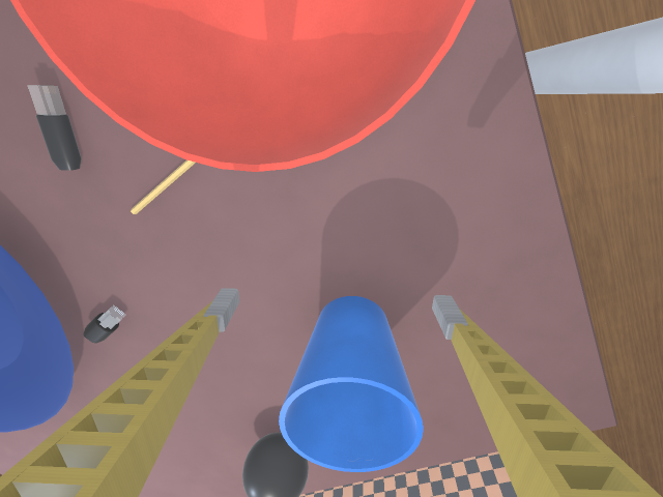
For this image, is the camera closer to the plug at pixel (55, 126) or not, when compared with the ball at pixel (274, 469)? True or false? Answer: True.
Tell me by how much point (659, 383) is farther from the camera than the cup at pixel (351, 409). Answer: About 1163 millimetres.
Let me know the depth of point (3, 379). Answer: About 286 millimetres.
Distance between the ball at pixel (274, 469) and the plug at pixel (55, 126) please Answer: About 280 millimetres.
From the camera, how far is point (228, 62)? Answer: About 162 millimetres.
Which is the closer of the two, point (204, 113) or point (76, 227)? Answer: Point (204, 113).
